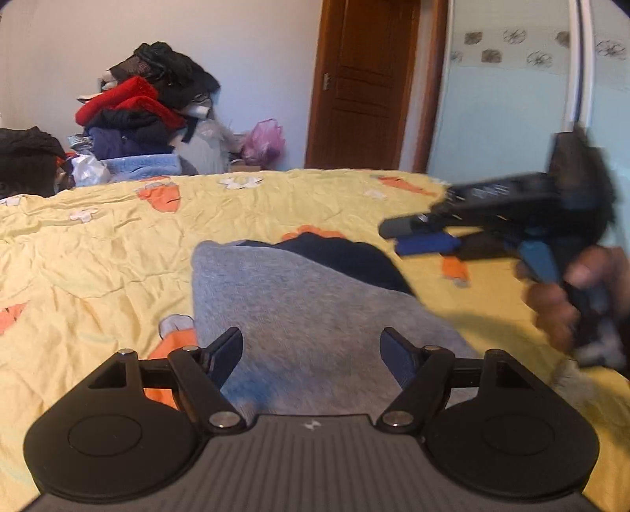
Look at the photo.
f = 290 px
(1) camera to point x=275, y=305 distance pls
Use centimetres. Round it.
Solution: Around 22 cm.
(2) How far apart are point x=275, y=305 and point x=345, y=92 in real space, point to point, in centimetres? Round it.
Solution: 244 cm
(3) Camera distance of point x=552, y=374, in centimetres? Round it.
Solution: It's about 21 cm away.
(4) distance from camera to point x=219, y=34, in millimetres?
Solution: Around 1683 mm.
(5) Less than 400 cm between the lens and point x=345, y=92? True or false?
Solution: True
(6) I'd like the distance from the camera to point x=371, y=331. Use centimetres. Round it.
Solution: Depth: 21 cm.
